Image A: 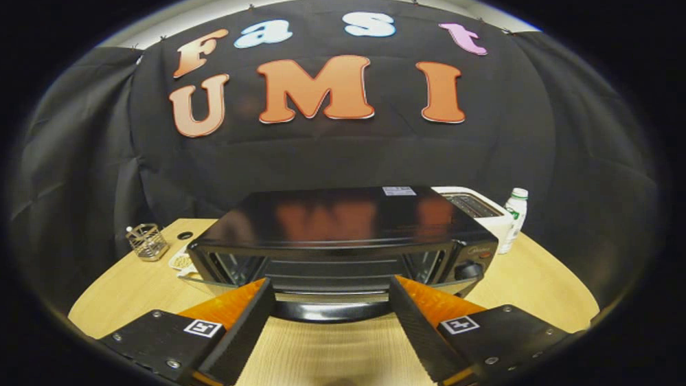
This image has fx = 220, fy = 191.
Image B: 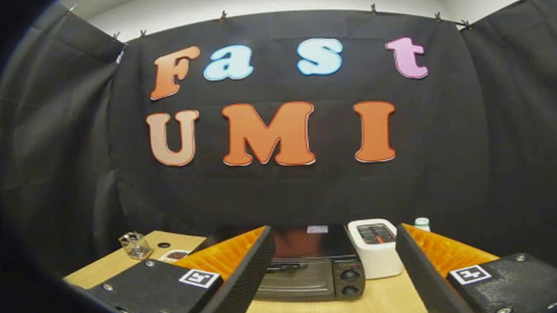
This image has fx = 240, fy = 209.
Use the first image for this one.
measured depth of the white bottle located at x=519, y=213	349 mm.
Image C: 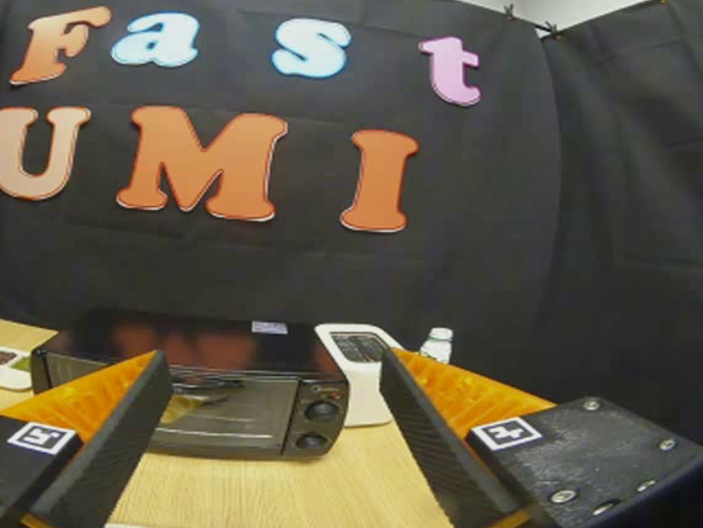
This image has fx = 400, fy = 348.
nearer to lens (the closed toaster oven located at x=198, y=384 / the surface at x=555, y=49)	The closed toaster oven located at x=198, y=384.
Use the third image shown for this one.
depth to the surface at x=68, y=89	798 mm.
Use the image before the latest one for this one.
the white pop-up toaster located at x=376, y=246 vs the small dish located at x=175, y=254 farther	The small dish.
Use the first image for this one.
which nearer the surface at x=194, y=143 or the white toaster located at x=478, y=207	The white toaster located at x=478, y=207.
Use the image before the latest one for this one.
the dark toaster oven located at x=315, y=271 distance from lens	511 mm.
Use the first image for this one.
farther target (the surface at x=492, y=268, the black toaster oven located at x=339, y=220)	The surface at x=492, y=268.
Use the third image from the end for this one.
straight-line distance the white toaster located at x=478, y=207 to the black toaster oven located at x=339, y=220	296 mm.
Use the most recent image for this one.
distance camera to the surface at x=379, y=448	623 mm.
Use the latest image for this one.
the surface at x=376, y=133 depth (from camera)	1018 mm.
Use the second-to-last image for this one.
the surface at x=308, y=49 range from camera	972 mm.
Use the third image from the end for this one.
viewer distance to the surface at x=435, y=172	677 mm.
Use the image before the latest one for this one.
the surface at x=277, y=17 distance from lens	1025 mm.
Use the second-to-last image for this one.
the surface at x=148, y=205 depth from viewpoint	1025 mm.
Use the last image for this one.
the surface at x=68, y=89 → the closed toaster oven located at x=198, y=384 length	995 mm.
